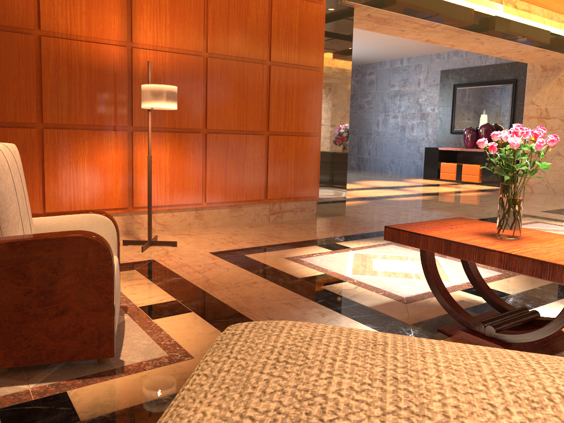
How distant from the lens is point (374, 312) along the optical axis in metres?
2.92

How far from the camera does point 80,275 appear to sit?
81.3 inches

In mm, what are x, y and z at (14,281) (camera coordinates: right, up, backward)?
(-1096, -365, -1997)

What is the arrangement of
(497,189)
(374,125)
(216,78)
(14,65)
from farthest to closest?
(374,125)
(497,189)
(216,78)
(14,65)

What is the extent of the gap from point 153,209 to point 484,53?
7418 mm

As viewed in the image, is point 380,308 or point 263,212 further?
point 263,212

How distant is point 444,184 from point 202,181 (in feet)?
26.1

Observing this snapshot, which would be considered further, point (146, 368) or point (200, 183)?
point (200, 183)

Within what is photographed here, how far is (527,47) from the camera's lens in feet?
28.6

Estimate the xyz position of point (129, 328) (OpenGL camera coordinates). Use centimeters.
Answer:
(-81, -72, -258)

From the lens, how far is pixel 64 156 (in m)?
4.46

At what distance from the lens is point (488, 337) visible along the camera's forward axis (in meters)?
2.47

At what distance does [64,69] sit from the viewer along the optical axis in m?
4.38

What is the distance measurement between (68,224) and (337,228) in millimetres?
3493

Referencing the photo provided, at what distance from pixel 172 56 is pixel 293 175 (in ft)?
6.54

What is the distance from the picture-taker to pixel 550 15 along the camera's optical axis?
9006mm

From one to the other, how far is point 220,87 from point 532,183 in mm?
8023

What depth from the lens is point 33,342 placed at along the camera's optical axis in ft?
6.71

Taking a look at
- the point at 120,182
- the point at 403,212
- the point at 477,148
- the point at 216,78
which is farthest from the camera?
the point at 477,148

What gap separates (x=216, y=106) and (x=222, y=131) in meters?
0.28

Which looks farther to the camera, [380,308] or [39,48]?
[39,48]

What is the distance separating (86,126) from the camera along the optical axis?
15.0 feet

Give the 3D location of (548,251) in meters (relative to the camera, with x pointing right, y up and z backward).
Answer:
(1.24, -0.28, -2.27)
